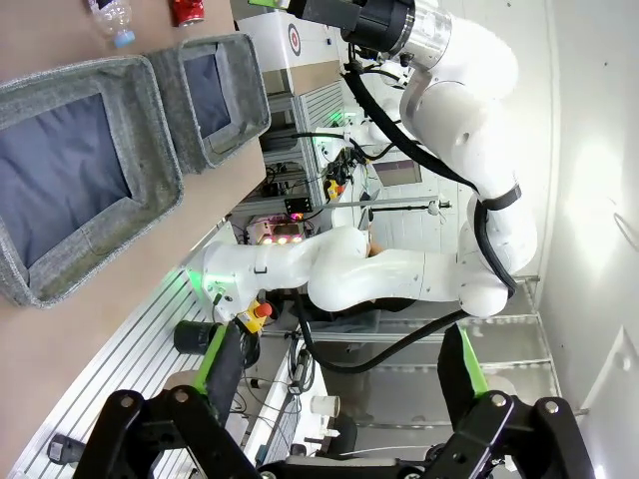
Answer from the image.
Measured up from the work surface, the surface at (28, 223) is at 0.0 inches.
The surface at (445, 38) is 17.8 inches above the work surface.
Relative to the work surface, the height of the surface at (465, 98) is 18.6 inches.
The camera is 16.0 inches above the work surface.
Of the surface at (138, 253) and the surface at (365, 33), the surface at (138, 253) is lower.
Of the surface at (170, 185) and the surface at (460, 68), the surface at (460, 68) is higher.
